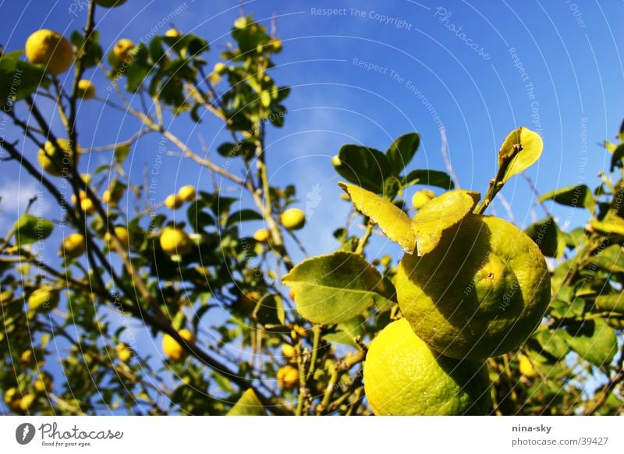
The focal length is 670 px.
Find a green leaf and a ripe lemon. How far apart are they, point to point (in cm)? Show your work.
Green leaf: at (336, 287), depth ≈ 36.3 cm
Ripe lemon: at (475, 289), depth ≈ 29.9 cm
Gap across the image ≈ 6.0 cm
Depth gap = 36.3 − 29.9 = 6.4 cm
Total distance = √(gap across the image² + depth gap²) = √(6.0² + 6.4²) = 8.8 cm
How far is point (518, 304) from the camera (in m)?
0.303
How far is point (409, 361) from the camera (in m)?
0.324
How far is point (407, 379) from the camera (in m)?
0.324
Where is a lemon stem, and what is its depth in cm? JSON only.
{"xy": [498, 179], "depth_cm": 32.1}
